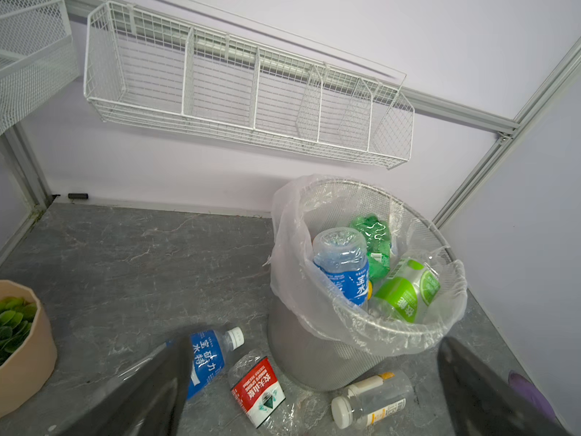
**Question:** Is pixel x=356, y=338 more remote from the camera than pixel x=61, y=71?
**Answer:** No.

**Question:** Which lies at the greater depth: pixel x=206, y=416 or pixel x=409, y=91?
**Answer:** Pixel x=409, y=91.

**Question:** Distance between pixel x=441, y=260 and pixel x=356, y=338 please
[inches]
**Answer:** 8.2 inches.

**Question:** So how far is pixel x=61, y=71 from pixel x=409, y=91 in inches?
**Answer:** 26.0 inches.

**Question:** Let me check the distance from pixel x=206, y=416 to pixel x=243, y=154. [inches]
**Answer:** 19.8 inches.

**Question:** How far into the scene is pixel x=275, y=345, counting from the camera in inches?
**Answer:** 18.1 inches.

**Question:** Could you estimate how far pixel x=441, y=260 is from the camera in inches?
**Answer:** 14.2 inches.

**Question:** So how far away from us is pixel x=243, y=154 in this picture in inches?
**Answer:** 25.1 inches.

